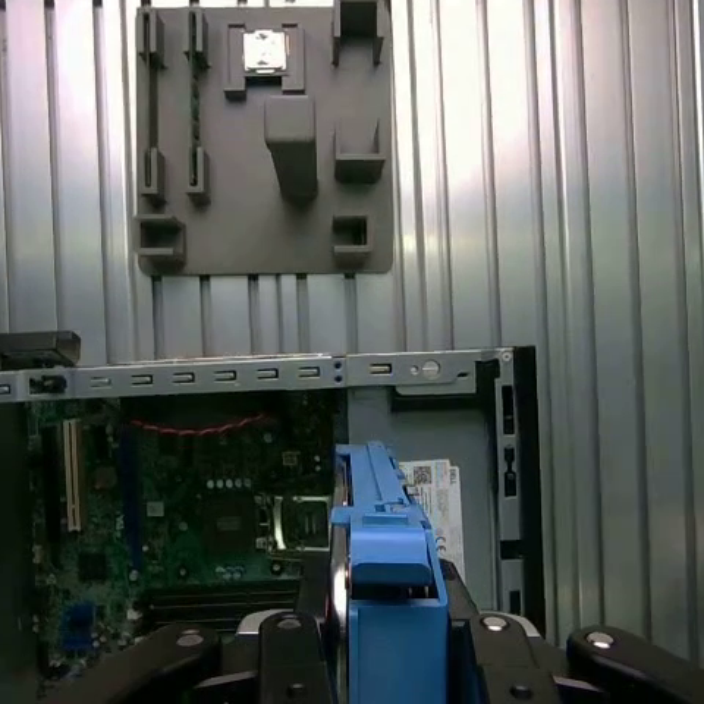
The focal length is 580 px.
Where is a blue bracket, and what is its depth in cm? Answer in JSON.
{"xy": [396, 615], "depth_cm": 12.0}
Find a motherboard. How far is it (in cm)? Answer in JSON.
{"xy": [182, 506], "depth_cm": 45.7}
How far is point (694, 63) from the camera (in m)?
0.483
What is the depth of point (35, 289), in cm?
47.1
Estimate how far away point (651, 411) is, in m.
0.480
